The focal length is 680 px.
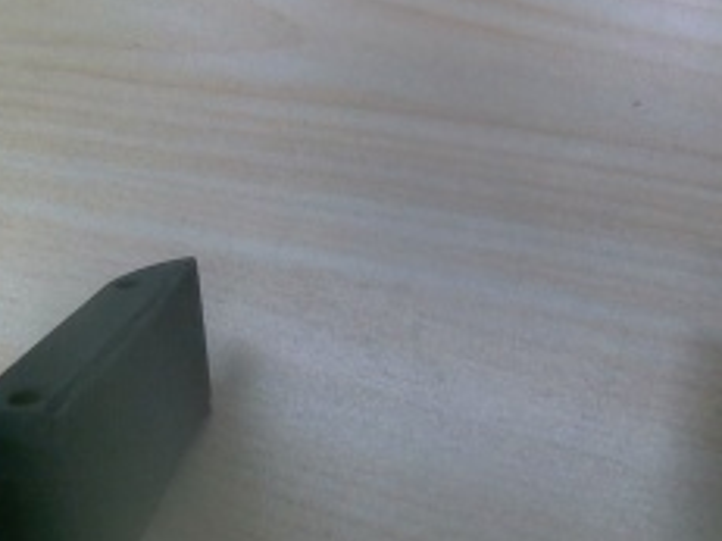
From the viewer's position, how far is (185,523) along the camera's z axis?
0.331 feet

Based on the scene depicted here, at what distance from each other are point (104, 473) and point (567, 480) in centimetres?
6.4

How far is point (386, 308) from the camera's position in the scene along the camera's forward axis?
11.3 cm

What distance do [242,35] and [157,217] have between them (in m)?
0.045

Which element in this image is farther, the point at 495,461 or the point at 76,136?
the point at 76,136

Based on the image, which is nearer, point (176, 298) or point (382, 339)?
point (176, 298)

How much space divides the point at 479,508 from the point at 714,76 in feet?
0.317

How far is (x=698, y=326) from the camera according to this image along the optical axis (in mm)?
108

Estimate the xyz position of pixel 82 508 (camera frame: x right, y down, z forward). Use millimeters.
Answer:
(-26, 22, 66)

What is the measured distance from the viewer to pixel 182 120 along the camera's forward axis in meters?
0.133

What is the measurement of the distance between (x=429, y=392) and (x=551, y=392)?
0.019 meters

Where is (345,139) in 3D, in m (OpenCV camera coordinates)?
(-0.003, -0.025, 0.129)

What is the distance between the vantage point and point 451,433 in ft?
0.340

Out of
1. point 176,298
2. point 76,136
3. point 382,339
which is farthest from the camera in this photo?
point 76,136

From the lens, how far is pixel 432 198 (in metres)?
0.122

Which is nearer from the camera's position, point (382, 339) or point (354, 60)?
point (382, 339)

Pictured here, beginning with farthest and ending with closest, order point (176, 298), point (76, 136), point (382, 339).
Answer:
1. point (76, 136)
2. point (382, 339)
3. point (176, 298)

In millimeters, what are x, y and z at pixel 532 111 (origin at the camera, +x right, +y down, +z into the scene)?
(34, -31, 129)

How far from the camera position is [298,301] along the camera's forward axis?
115 millimetres

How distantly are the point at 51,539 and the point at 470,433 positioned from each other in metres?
0.059

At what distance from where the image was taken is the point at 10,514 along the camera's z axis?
0.064m

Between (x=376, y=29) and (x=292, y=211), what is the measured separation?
4.6 cm

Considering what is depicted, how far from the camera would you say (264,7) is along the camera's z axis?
0.476 ft
